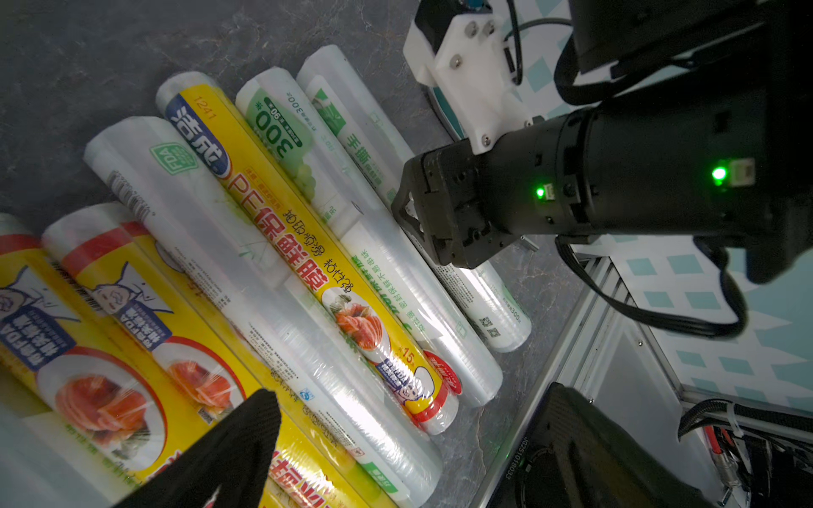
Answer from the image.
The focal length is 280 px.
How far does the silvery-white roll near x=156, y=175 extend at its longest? close to 29.8 cm
